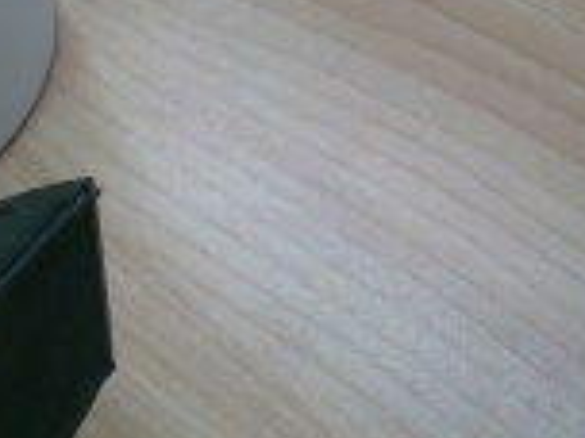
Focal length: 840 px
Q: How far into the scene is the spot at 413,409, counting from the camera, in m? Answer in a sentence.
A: The depth is 0.134 m.
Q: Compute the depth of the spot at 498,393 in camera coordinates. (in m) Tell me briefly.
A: 0.132 m, roughly.
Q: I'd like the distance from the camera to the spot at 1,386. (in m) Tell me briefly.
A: Around 0.076 m.
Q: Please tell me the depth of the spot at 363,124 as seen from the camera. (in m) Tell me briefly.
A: Depth: 0.156 m.
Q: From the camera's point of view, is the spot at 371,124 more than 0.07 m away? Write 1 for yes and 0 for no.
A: 1
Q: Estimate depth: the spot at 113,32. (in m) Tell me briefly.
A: Maybe 0.174 m.
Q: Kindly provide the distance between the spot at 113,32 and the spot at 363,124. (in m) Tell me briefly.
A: ~0.057 m
